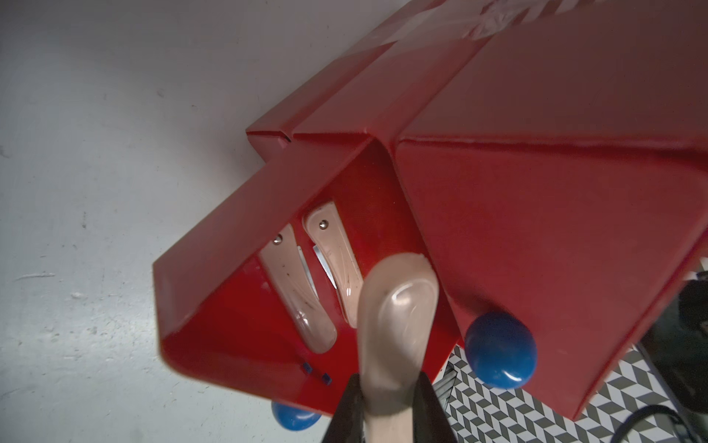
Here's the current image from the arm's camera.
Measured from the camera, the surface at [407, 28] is 18 cm away.
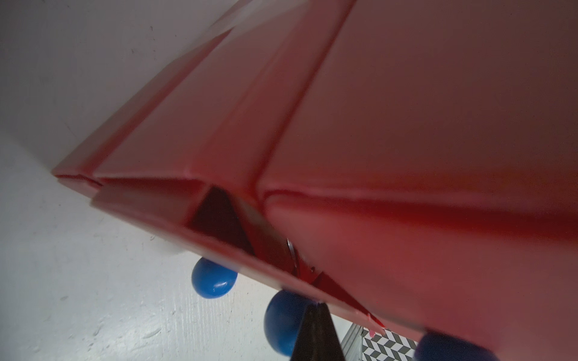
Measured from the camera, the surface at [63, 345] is 11 cm away.
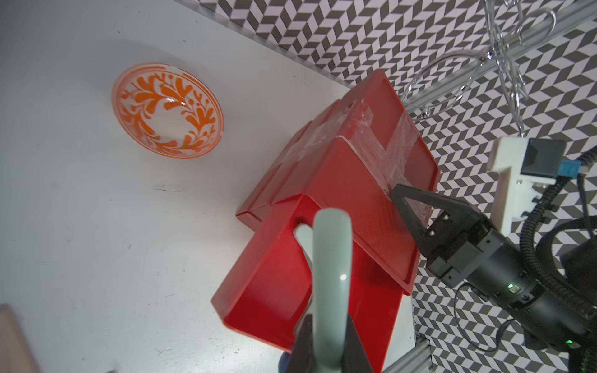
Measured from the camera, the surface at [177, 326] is 29 cm away.
